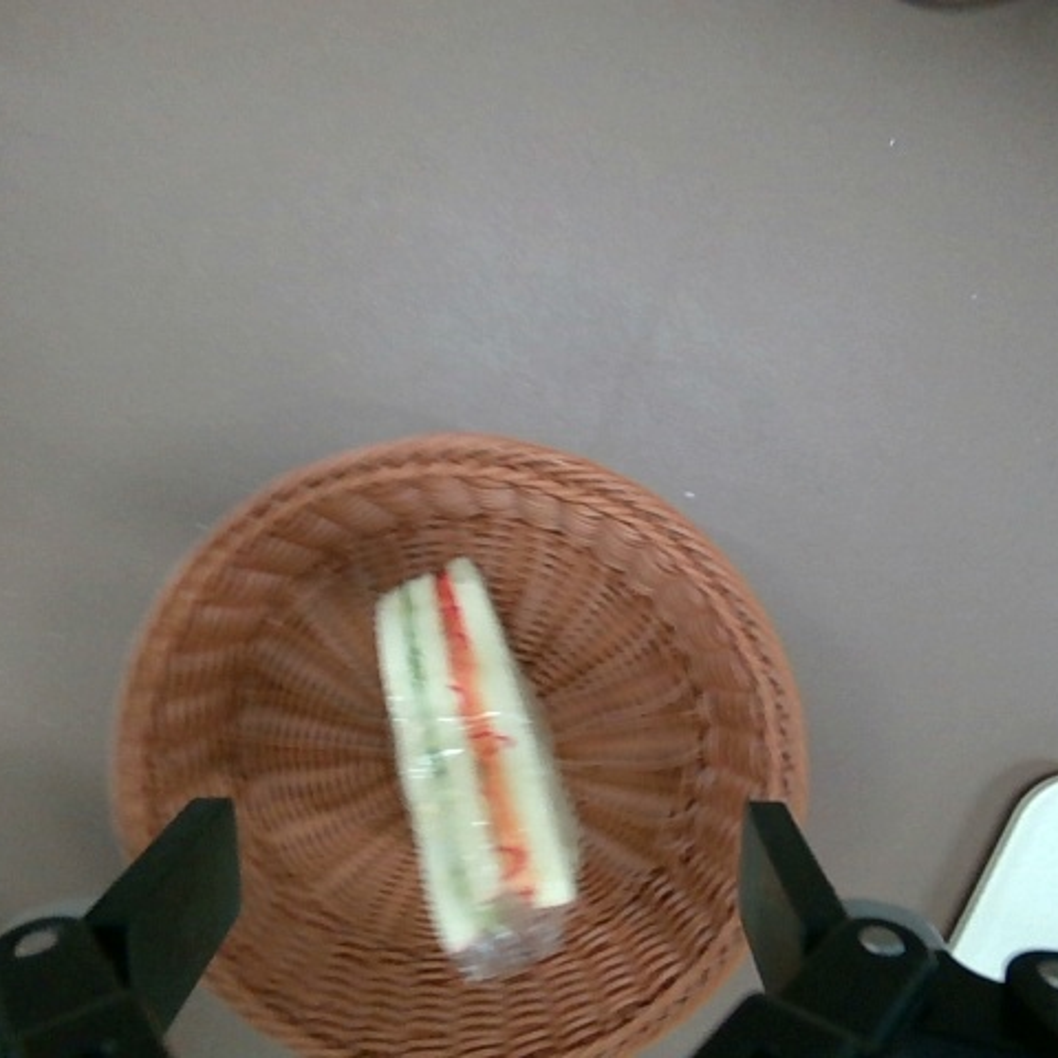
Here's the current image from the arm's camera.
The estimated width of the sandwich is 5 cm.
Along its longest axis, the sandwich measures 16 cm.
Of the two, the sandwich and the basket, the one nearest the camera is the sandwich.
